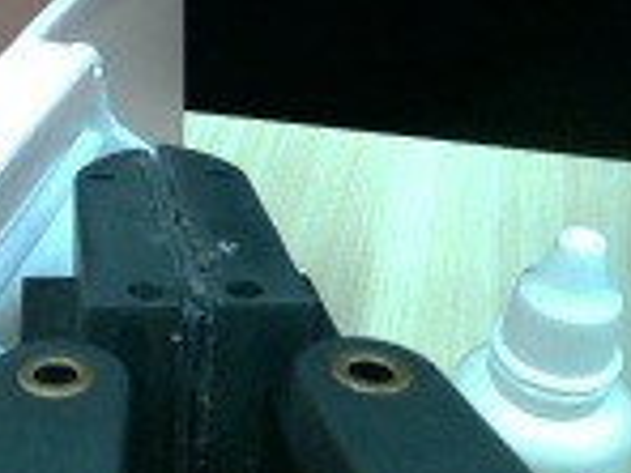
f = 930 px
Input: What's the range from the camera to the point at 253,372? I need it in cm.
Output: 8.0 cm
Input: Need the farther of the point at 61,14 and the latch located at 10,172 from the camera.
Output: the point at 61,14
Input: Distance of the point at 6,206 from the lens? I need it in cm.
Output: 8.2 cm
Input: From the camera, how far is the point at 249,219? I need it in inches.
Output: 3.6 in
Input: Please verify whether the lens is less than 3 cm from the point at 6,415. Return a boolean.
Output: false
